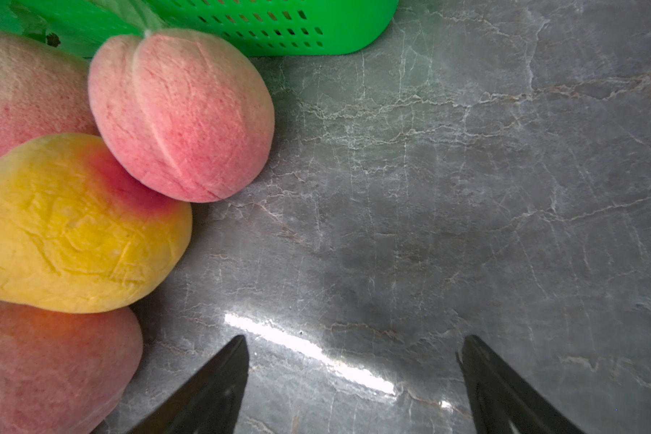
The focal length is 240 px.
Check whether the leaf @ (150, 21) sits less than 9 cm away from the jaw tips. Reply YES or NO.
NO
